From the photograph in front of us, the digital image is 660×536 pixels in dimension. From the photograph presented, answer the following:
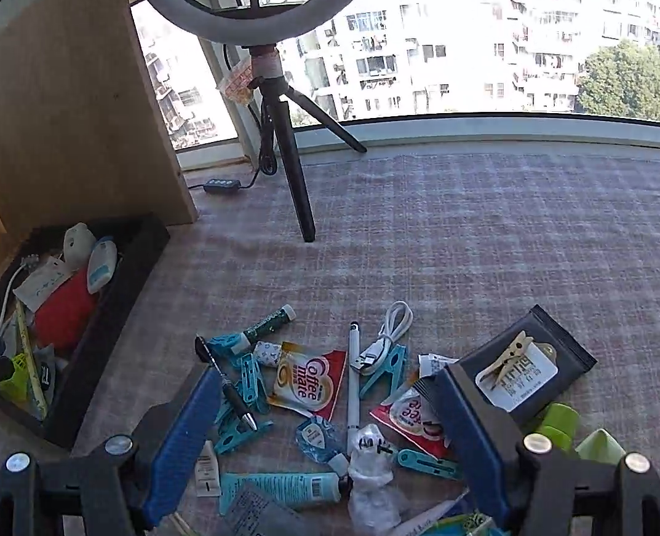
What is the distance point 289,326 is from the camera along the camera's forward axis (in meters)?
0.365

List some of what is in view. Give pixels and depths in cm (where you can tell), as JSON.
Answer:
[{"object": "white cable", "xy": [390, 333]}, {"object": "tray", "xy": [123, 290], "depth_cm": 41.6}, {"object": "teal tube", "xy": [283, 490], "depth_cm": 25.0}, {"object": "black pen", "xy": [227, 382]}, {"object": "Coffee mate sachet", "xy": [307, 376], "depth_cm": 31.3}, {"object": "black pouch", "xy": [541, 351], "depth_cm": 27.2}]

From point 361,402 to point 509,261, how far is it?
204mm

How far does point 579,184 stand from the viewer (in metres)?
0.400

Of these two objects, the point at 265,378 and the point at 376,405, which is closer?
the point at 376,405

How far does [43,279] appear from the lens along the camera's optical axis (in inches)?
18.15

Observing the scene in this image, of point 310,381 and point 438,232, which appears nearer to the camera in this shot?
point 310,381

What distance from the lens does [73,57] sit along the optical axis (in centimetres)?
36.9

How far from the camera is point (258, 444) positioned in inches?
11.49

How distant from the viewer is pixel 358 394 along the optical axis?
29.8cm

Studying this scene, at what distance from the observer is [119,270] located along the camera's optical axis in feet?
1.350

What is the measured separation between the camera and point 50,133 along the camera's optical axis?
0.451m

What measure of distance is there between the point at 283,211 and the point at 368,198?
0.357 feet

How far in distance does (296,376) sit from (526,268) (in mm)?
245

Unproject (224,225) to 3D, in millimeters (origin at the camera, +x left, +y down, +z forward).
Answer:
(140, -57, 491)

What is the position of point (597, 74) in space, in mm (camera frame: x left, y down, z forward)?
(-394, -284, 399)

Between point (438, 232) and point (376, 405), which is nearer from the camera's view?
point (376, 405)

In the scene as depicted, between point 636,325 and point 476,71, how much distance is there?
0.389 metres
